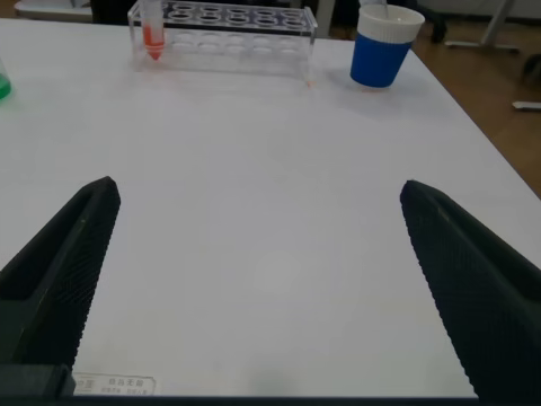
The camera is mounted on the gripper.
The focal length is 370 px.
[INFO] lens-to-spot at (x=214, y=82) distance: 49 centimeters
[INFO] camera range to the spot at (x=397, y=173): 39 centimeters
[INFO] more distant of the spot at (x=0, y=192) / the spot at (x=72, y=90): The spot at (x=72, y=90)
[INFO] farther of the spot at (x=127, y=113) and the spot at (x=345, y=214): The spot at (x=127, y=113)
